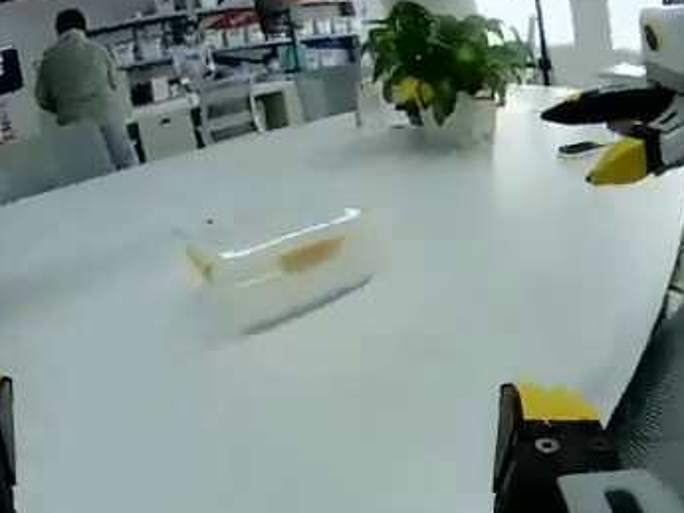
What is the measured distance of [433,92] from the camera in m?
0.81

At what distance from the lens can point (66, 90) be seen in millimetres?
1985

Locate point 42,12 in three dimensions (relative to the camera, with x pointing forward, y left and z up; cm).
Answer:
(404.2, 415.5, 338.5)

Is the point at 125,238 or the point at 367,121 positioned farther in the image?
the point at 367,121

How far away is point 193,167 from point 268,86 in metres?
2.61

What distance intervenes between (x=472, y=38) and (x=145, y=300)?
0.78 m

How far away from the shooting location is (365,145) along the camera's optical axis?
1.01m

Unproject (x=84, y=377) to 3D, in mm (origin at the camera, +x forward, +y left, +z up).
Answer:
(324, 229, -122)

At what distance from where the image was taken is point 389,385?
31.9 cm

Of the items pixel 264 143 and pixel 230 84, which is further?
pixel 230 84

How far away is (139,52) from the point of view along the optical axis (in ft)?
16.71

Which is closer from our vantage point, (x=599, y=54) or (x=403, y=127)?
(x=403, y=127)

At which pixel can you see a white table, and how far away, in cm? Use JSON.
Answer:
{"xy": [425, 355], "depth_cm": 34.6}

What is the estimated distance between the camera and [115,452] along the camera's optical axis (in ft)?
0.83

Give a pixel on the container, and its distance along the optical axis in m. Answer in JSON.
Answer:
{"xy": [282, 264], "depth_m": 0.388}

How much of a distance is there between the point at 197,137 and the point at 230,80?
1.821ft

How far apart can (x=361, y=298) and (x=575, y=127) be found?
0.93 meters

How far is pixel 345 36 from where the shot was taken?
254.89 inches

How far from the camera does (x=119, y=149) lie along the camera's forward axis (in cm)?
240.6
